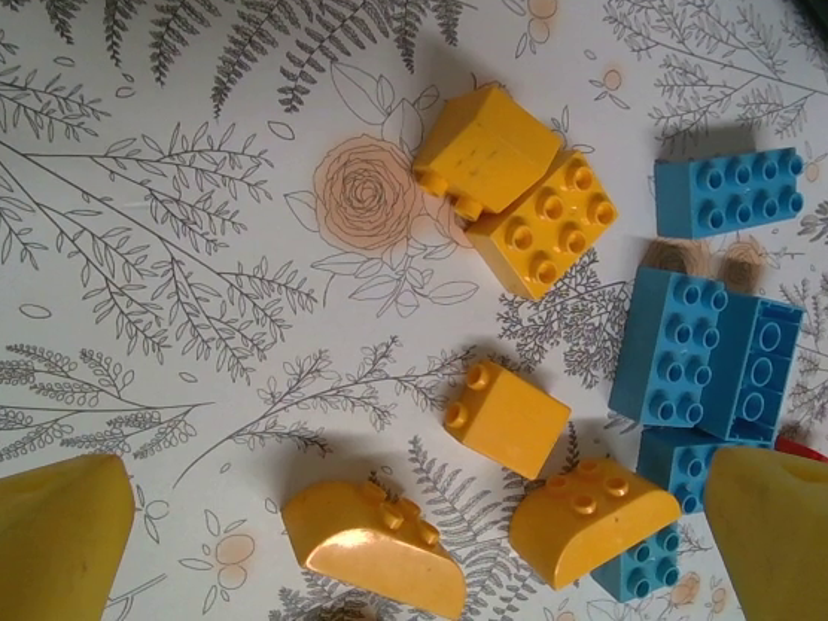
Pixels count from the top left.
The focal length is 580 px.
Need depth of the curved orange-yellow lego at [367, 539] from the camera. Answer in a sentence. The camera is 0.179 meters from the curved orange-yellow lego at [367, 539].
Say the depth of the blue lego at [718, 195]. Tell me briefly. Close to 0.237 meters.
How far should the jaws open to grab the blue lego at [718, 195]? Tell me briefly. Approximately 0.031 meters.
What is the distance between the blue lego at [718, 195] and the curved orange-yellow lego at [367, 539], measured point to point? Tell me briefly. Around 0.190 meters, point to point.
